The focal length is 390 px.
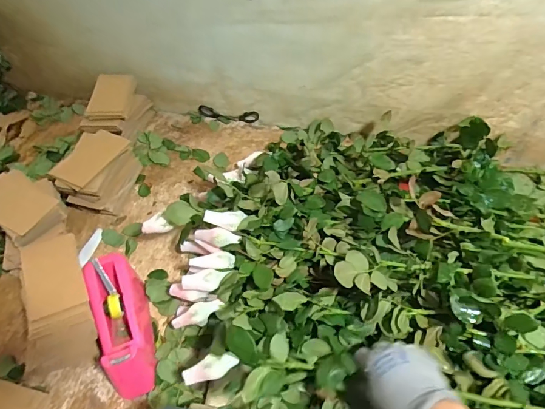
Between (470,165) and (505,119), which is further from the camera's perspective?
(505,119)

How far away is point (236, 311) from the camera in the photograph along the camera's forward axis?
23.27 inches

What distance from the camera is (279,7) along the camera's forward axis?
0.74 metres

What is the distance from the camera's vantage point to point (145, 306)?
2.212 feet

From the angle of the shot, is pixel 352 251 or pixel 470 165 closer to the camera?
pixel 352 251

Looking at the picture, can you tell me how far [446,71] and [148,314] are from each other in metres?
0.75

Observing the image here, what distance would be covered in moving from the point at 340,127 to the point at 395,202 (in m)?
0.33

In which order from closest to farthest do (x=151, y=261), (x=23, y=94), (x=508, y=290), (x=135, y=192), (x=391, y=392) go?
(x=391, y=392)
(x=508, y=290)
(x=151, y=261)
(x=135, y=192)
(x=23, y=94)

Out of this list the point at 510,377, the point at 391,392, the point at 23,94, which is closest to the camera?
the point at 391,392

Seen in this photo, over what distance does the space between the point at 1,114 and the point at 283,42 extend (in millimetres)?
745

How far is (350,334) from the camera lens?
0.57m

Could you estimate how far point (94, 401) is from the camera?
1.914ft

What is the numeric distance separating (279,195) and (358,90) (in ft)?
1.20

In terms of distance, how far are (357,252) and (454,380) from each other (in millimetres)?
221

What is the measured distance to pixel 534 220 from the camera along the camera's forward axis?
0.80m

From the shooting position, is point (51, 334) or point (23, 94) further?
point (23, 94)

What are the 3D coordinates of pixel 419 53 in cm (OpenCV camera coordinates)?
(29.2, -29.9, 77.2)

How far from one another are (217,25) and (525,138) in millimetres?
733

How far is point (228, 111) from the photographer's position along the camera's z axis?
38.35 inches

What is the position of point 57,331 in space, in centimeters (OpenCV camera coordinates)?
(-32.6, 19.3, 59.0)

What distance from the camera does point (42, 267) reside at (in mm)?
622

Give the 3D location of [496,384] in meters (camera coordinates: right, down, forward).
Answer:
(0.296, 0.239, 0.515)

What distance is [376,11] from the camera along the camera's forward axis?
0.72m
